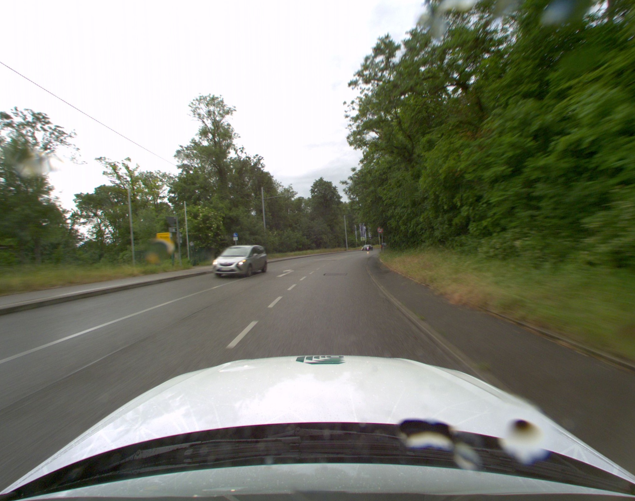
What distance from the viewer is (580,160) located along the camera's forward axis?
667 cm

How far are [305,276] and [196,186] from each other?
33.7m

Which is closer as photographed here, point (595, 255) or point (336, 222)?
point (595, 255)

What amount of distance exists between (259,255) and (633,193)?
14447 millimetres

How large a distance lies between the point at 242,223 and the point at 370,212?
1515 centimetres

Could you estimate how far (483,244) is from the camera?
9.07 metres

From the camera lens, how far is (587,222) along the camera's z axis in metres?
5.06

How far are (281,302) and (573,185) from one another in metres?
7.04

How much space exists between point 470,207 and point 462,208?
0.27 m

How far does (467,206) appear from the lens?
11072mm

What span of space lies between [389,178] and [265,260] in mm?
8544

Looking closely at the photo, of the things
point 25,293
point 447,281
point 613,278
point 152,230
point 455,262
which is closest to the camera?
point 613,278

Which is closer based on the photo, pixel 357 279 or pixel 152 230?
pixel 357 279

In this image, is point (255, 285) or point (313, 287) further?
point (255, 285)

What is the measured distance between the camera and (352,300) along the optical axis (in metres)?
8.30

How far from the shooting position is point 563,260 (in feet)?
19.8

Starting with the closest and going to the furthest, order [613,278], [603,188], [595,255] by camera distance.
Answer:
[613,278], [595,255], [603,188]

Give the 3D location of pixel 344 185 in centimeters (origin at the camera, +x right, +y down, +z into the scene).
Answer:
(221, -527, 2376)

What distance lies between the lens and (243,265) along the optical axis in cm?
1492

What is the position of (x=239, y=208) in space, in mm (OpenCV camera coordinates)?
(-10582, -5627, 39261)

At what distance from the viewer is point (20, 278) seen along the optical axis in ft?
35.8

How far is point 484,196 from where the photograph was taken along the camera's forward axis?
8.49 meters

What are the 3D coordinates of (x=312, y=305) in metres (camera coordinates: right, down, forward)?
(-0.13, 1.42, 7.65)
